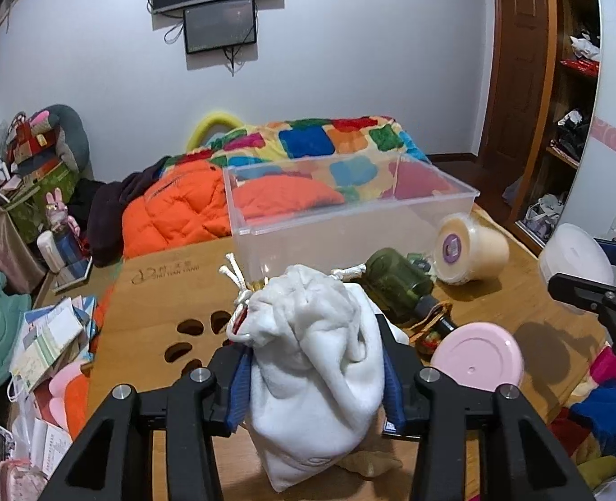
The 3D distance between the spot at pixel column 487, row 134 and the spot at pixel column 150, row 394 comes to 263.6 cm.
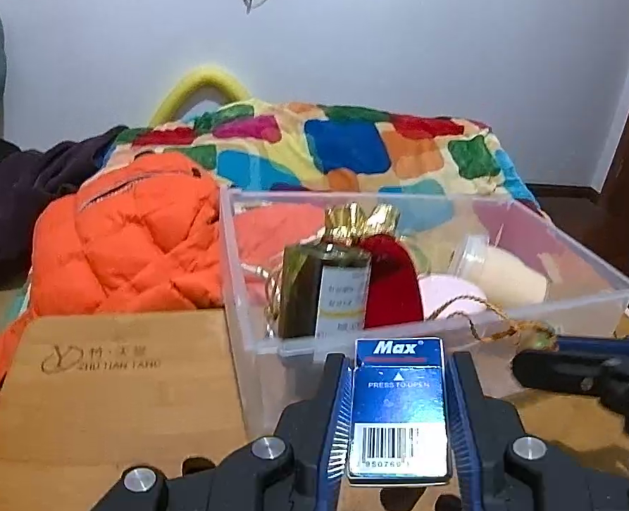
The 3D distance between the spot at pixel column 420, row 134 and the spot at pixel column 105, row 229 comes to 66.0 cm.
